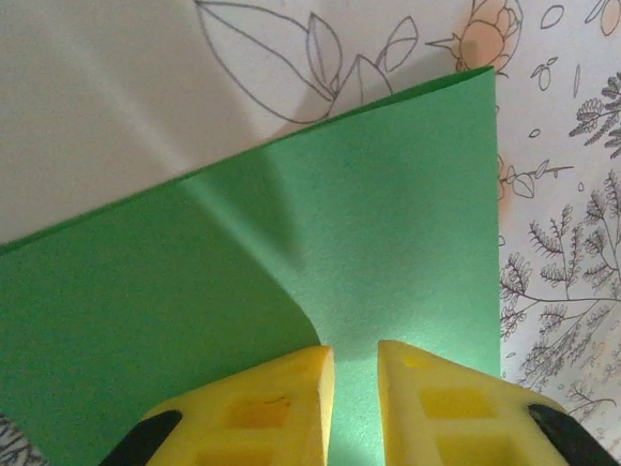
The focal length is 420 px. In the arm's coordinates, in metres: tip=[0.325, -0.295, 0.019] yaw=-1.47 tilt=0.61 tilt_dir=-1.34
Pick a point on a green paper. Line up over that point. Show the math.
Green paper: at (356, 224)
Spot straight below the gripper: (351, 359)
Offset right in the image ≈ 0.001 m
Offset up in the image ≈ 0.033 m
Image right, in the arm's axes = (cos(yaw), sin(yaw)) = (cos(-1.47), sin(-1.47)) = (0.101, -0.995)
Image up, in the arm's axes = (-sin(yaw), cos(yaw)) = (0.995, 0.101)
Move = offset right × image right + offset up × image up = 0.001 × (0.101, -0.995) + 0.033 × (0.995, 0.101) = (0.033, 0.002) m
Target = tip + move = (0.325, -0.295) + (0.033, 0.002) = (0.358, -0.293) m
Distance to move = √(0.033² + 0.002²) = 0.033 m
Lined up to begin with (within 0.02 m)? 0.033 ≥ 0.02, so no
